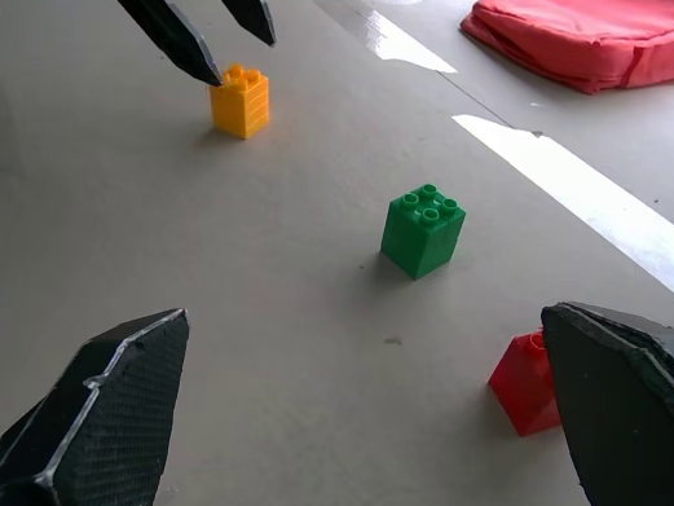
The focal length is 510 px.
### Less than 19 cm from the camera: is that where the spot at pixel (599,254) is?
No

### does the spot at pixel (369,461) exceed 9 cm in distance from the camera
Yes

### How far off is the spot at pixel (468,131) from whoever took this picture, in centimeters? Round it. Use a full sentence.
The spot at pixel (468,131) has a depth from the camera of 41 cm.

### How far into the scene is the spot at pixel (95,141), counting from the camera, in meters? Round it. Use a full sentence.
The distance from the camera to the spot at pixel (95,141) is 0.36 m.

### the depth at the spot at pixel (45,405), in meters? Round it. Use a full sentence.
The distance between the lens and the spot at pixel (45,405) is 0.06 m.

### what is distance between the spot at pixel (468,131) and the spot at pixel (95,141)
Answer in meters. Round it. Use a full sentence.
Taking depth into account, the spot at pixel (468,131) and the spot at pixel (95,141) are 0.28 m apart.

